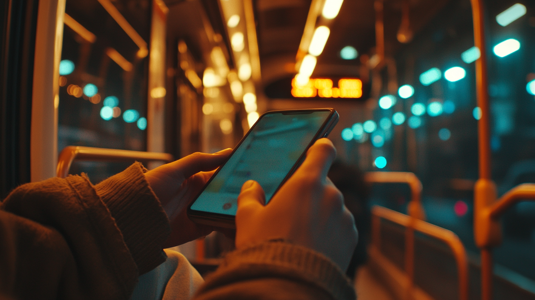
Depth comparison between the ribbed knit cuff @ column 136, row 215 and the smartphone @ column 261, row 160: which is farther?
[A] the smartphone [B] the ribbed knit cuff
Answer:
[A] the smartphone
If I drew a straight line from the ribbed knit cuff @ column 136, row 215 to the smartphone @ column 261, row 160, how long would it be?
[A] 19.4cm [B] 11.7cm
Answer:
[B] 11.7cm
